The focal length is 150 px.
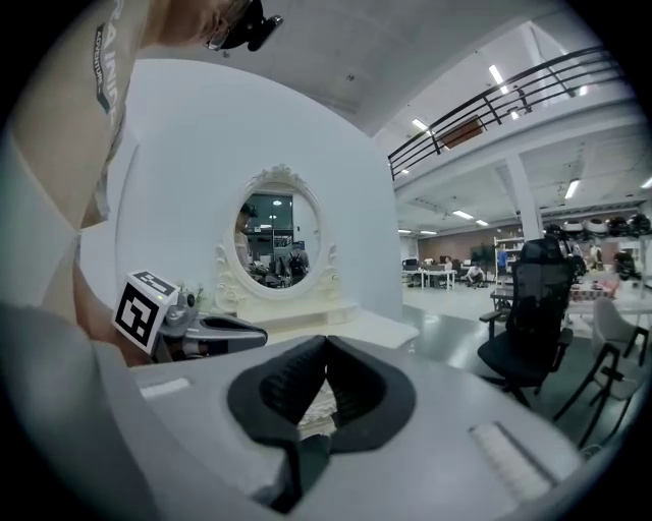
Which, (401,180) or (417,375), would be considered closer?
(417,375)

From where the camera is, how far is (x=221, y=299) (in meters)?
0.620

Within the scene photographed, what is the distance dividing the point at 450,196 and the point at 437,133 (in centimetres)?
157.8

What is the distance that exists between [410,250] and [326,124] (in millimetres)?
5367

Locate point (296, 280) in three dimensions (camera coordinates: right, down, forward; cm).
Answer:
(-16.4, 12.2, 81.5)

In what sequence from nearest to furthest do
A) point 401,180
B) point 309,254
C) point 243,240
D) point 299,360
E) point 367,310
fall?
point 299,360 < point 243,240 < point 309,254 < point 367,310 < point 401,180

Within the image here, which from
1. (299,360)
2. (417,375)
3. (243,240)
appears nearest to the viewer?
(417,375)

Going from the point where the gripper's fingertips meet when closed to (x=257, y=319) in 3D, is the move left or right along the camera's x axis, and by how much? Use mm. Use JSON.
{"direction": "left", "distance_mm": 295}

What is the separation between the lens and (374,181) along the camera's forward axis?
42.35 inches

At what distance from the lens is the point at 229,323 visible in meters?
0.194

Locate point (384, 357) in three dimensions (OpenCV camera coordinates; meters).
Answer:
(0.032, 0.056, 0.073)

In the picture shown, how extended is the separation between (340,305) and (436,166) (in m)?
3.041

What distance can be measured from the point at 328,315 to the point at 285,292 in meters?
0.245

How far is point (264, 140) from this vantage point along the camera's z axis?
0.727 metres

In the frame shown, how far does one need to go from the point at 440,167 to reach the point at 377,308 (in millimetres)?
2840

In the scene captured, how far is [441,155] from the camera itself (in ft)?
6.736

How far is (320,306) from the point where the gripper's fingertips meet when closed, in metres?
0.691

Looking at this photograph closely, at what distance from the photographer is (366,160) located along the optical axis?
3.472ft

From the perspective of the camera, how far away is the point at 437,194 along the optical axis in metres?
2.970

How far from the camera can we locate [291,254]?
32.59 inches

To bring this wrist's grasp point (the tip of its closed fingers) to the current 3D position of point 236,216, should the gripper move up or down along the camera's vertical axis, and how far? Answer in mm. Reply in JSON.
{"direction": "up", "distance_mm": 259}

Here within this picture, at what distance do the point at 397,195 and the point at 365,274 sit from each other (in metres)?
3.072

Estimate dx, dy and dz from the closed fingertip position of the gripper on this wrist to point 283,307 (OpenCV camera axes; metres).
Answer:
(-0.217, 0.204, 0.643)

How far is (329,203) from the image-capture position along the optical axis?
0.893m

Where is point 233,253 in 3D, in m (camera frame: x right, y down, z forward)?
(-0.443, -0.019, 0.662)

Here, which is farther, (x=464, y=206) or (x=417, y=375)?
(x=464, y=206)

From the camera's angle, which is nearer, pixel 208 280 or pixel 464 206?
pixel 208 280
